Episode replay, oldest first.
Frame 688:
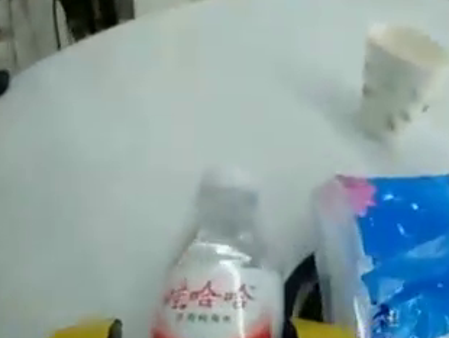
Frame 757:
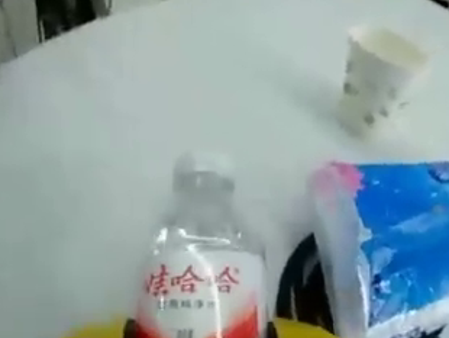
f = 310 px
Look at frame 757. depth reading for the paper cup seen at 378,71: 20.2 centimeters
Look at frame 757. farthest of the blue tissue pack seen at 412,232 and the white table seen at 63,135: the white table
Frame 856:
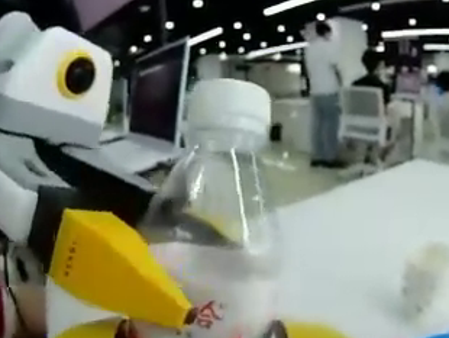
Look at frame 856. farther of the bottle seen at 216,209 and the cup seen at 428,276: the cup
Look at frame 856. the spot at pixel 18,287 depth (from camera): 70.9 centimeters
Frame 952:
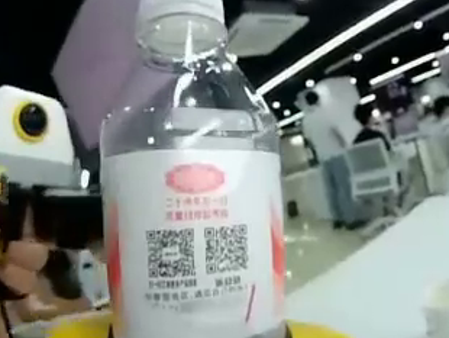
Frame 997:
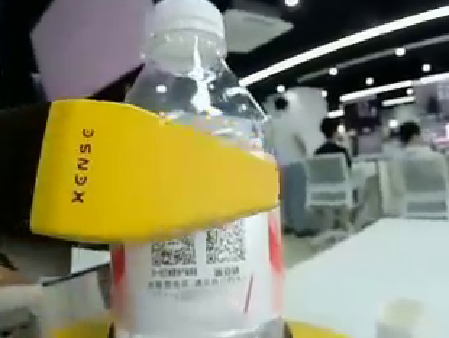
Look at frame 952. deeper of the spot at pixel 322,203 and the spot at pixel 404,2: the spot at pixel 322,203
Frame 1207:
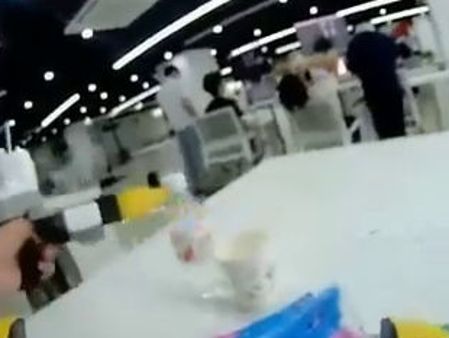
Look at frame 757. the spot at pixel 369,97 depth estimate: 22.3 centimeters
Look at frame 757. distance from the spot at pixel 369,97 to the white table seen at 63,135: 26.2 centimeters
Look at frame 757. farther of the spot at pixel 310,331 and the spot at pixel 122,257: the spot at pixel 122,257
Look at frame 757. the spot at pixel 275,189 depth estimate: 21.4 centimeters
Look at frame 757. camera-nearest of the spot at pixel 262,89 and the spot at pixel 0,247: the spot at pixel 0,247
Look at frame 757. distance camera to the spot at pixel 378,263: 12.3 centimeters
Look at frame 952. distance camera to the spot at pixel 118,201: 8.0 centimeters
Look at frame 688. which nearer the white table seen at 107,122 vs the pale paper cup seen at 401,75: the pale paper cup
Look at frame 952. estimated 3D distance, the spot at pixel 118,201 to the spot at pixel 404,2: 445.5 centimeters
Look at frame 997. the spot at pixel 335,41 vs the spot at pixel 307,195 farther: the spot at pixel 335,41
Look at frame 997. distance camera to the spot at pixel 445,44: 391.1 centimeters
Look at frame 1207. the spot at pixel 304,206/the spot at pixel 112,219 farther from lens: the spot at pixel 304,206
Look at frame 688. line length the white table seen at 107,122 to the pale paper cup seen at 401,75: 24.2 centimeters
